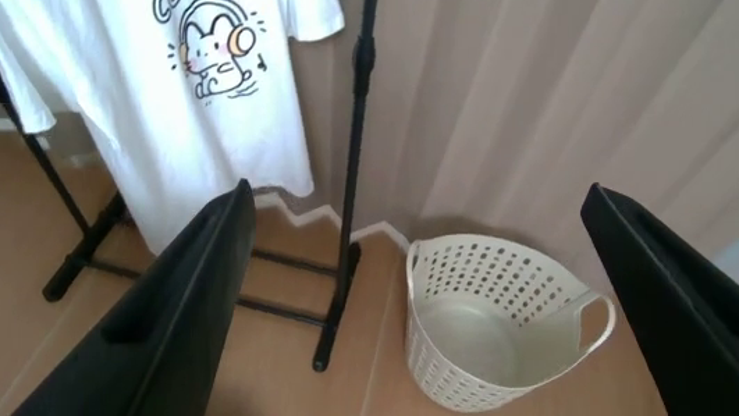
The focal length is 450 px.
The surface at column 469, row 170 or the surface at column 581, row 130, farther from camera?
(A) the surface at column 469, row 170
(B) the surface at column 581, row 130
(A)
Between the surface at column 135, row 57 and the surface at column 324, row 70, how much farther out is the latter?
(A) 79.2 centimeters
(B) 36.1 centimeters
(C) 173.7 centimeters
(B)
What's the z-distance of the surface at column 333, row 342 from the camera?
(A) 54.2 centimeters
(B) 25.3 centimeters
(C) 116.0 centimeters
(C)
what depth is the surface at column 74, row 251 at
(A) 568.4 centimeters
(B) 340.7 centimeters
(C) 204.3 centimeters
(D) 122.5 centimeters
(D)
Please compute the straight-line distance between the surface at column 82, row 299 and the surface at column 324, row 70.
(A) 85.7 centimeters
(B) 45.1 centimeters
(A)
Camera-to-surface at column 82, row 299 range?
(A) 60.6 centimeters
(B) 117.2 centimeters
(B)
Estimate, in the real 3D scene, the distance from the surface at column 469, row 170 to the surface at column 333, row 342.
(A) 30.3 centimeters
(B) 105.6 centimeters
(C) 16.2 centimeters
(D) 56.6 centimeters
(D)
